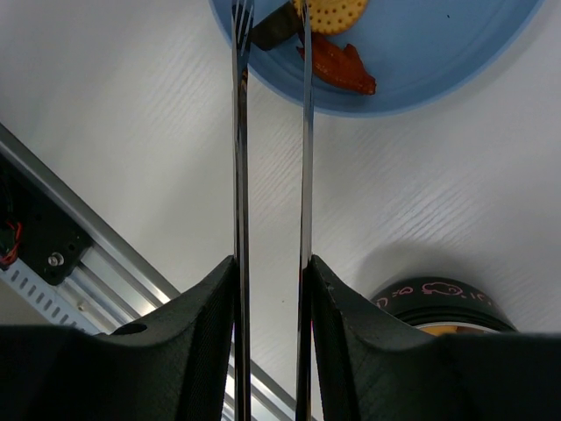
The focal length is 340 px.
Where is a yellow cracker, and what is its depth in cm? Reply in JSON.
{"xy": [331, 17], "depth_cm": 21.1}
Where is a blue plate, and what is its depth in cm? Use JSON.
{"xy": [422, 47], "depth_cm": 21.4}
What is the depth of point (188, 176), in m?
0.279
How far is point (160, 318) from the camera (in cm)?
8.0
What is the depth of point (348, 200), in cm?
25.7
